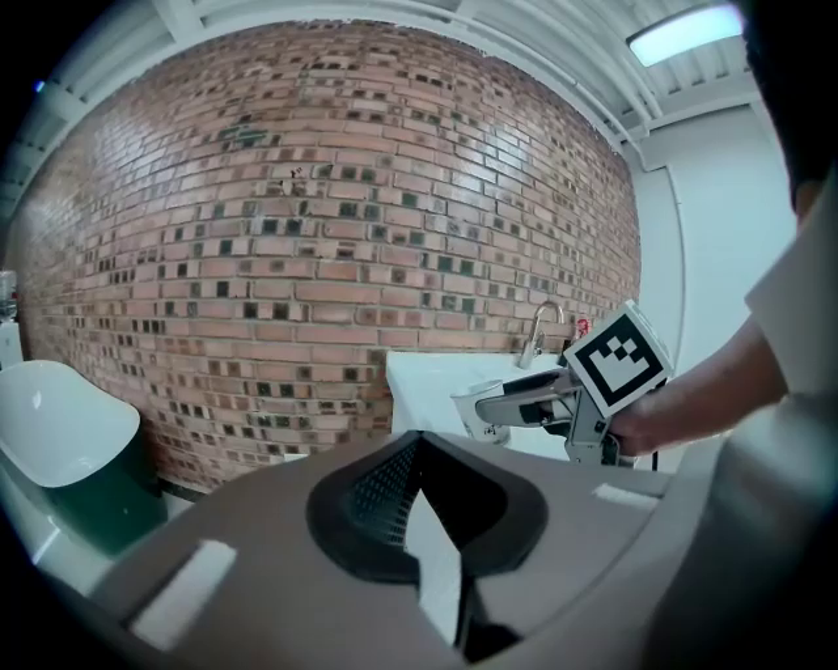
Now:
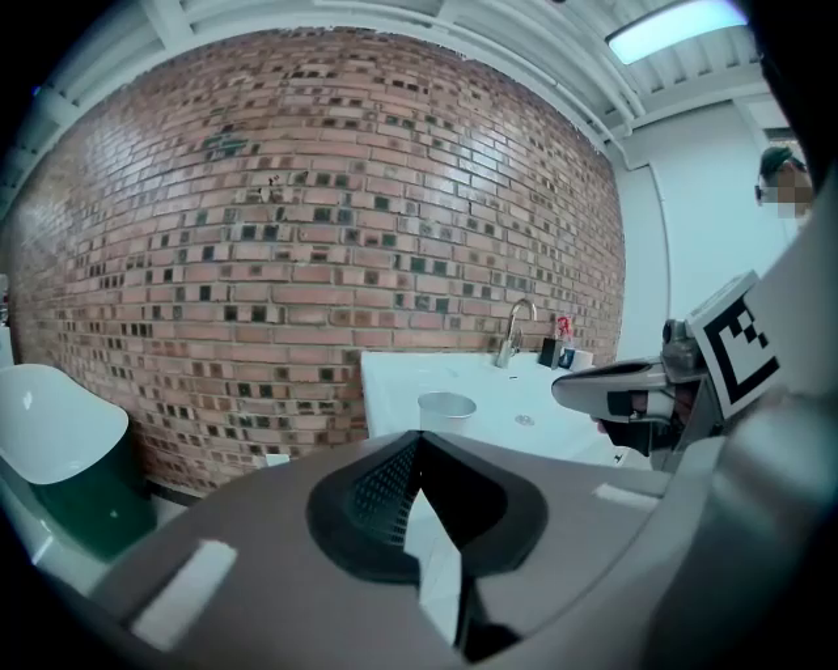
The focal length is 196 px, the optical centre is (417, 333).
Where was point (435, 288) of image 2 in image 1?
[461, 288]
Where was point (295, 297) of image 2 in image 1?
[319, 295]
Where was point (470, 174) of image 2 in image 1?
[496, 173]
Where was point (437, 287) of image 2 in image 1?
[464, 286]
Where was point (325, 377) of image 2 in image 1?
[349, 377]
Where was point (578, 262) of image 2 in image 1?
[597, 264]
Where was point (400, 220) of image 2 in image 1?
[427, 218]
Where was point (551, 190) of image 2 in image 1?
[573, 191]
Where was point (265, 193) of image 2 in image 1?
[287, 185]
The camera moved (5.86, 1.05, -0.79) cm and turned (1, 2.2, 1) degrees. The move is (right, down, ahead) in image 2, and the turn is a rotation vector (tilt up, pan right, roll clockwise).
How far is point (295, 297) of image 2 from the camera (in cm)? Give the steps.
Match in image 1: (319, 295)
Lens distortion: too large to triangulate
Depth: about 51.3 cm
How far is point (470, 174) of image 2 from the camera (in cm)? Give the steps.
Match in image 1: (496, 173)
Lens distortion: too large to triangulate
Depth: about 61.5 cm
